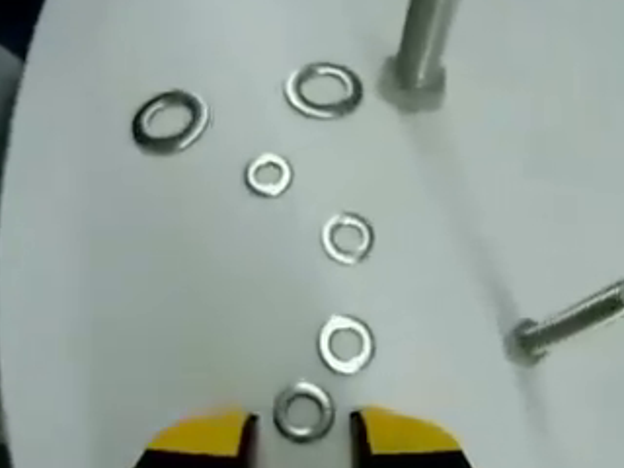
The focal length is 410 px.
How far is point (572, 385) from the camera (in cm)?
12.1
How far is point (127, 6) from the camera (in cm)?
23.0
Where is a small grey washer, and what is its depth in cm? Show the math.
Position in the image: (318, 69)
Endpoints: (285, 90), (361, 90)
Size in the image = 361 - 285 = 76 px
Physical size ≈ 3.6 cm
Depth = focal length · physical size / size in the image = 410 · 3.6 / 76 = 19.4 cm
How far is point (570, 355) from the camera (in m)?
0.126
